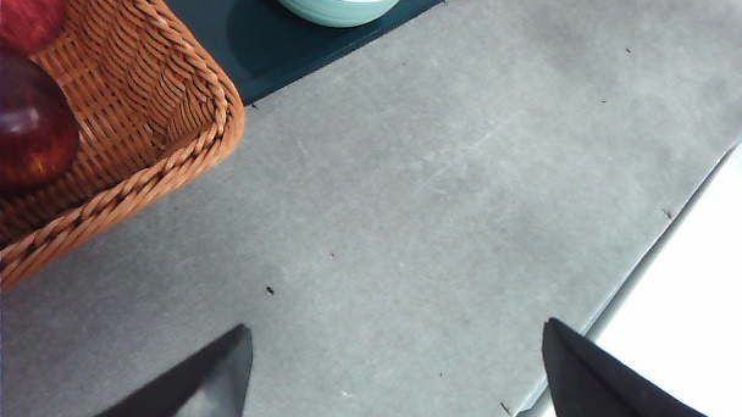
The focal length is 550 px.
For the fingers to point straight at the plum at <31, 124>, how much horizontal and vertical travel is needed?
Move 16.5 cm to the left and 1.7 cm up.
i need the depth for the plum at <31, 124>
About 24.8 cm.
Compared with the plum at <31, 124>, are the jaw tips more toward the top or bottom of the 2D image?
The jaw tips are nearer the bottom of the 2D image than the plum at <31, 124>.
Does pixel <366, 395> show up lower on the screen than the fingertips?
Yes.
